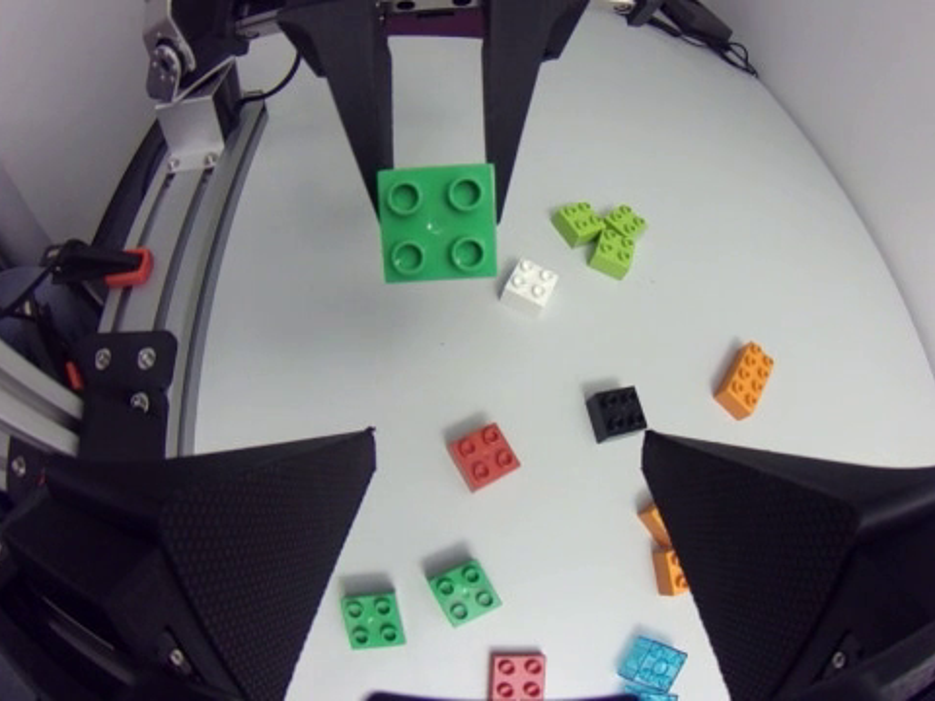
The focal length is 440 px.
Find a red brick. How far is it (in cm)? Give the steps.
Pixel: (484, 452)
Endpoints: (458, 468), (507, 441)
Span in the image = sqrt((507 - 458)^2 + (468 - 441)^2) = 56 px
Real span ≈ 3.4 cm
Distance from the camera = focal length * real span / span in the image = 440 * 3.4 / 56 = 26.7 cm
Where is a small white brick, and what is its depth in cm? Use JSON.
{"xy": [532, 285], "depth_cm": 31.8}
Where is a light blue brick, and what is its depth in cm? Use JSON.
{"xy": [647, 664], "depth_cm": 20.9}
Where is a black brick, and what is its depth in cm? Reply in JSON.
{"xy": [614, 411], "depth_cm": 28.5}
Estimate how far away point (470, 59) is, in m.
0.495
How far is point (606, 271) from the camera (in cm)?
36.0
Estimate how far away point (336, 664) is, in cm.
18.8
